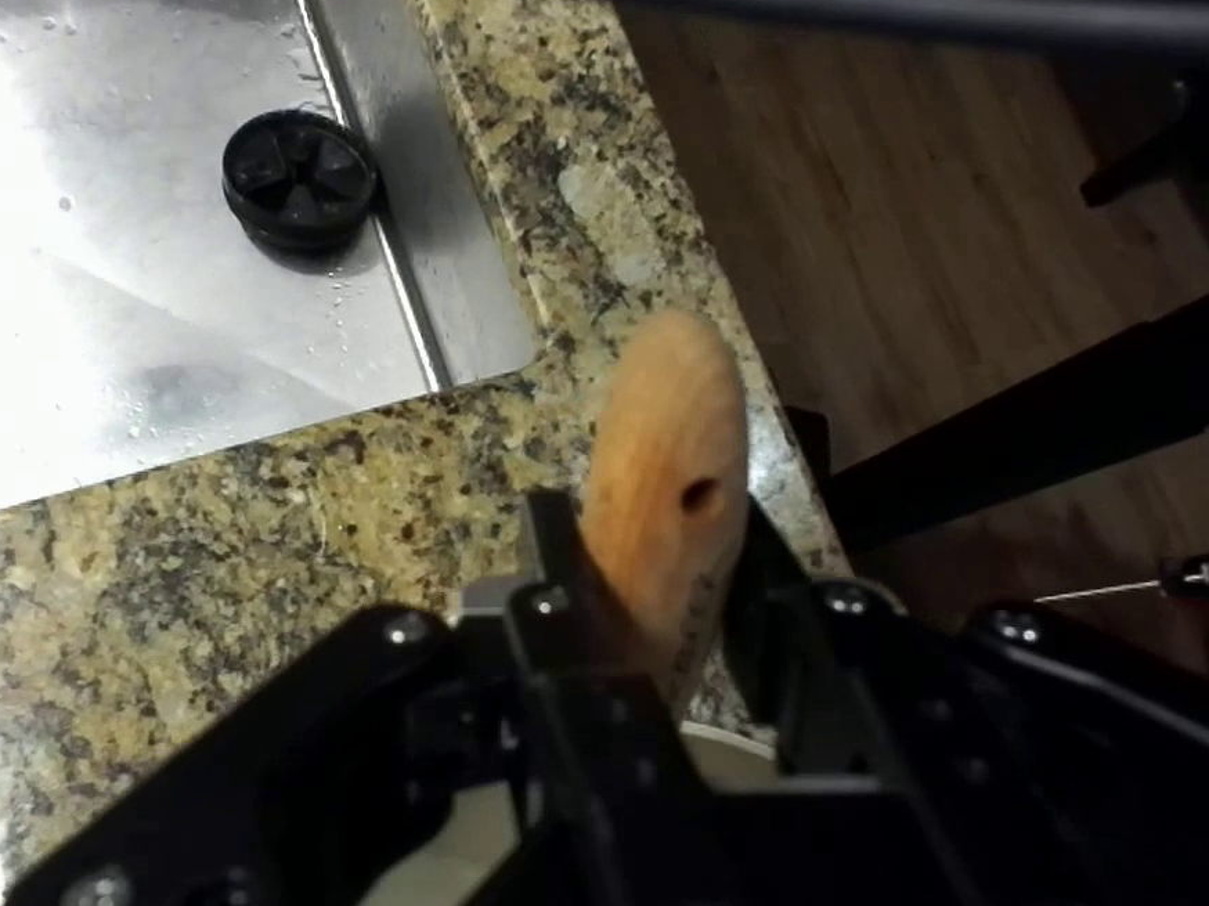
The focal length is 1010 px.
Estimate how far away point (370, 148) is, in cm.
59.0
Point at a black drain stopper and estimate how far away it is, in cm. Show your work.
Pixel: (300, 173)
Edge pixels: (223, 181), (378, 181)
Apparent span = 378 - 223 = 155 px
Actual span ≈ 8.5 cm
Distance = focal length · actual span / apparent span = 1010 · 8.5 / 155 = 55.4 cm
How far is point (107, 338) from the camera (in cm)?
54.6
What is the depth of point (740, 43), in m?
1.592
